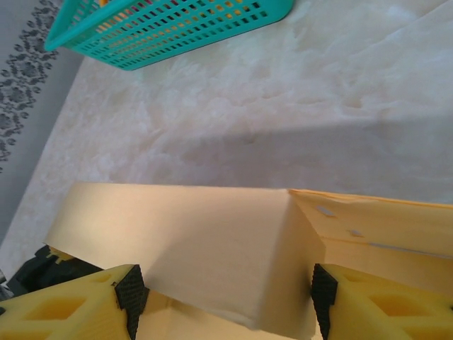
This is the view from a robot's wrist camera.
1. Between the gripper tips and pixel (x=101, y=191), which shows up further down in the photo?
The gripper tips.
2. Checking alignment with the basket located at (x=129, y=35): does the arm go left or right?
Left.
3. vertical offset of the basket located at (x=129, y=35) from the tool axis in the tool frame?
3.0in up.
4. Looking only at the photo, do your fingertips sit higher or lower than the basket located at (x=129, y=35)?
Lower.
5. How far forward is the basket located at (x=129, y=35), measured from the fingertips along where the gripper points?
About 11.3in.
